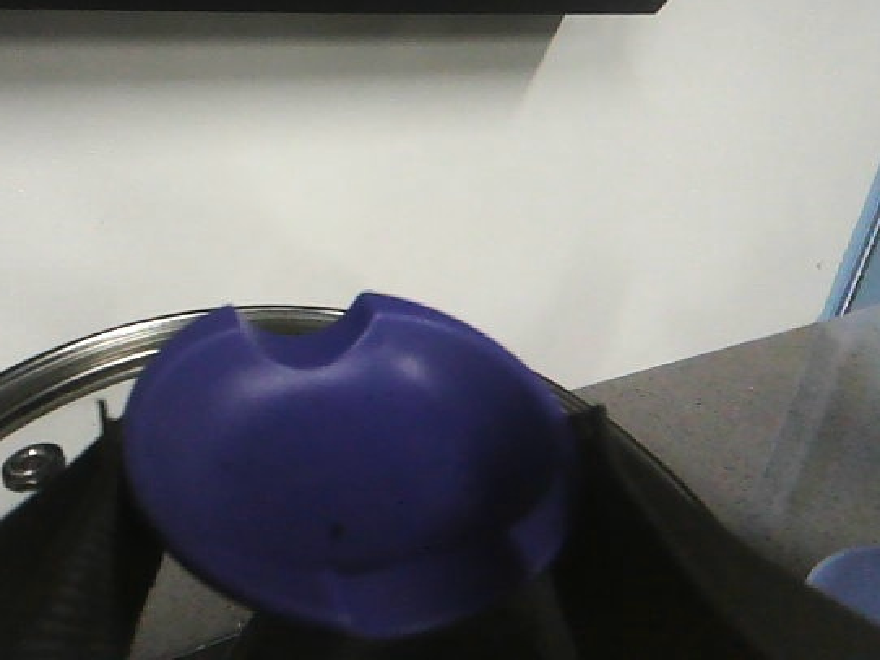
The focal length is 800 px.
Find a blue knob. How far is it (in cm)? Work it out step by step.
Position in the image: (358, 477)
Opposite edges: (129, 402), (565, 517)
Span in pixels = √((565 − 129)² + (517 − 402)²) = 451 px
Physical span ≈ 5.7 cm
Distance from the camera = focal length × physical span ÷ span in pixels = 800 × 5.7 ÷ 451 = 10.1 cm
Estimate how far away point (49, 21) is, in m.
0.335
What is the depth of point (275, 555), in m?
0.100
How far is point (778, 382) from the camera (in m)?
0.664
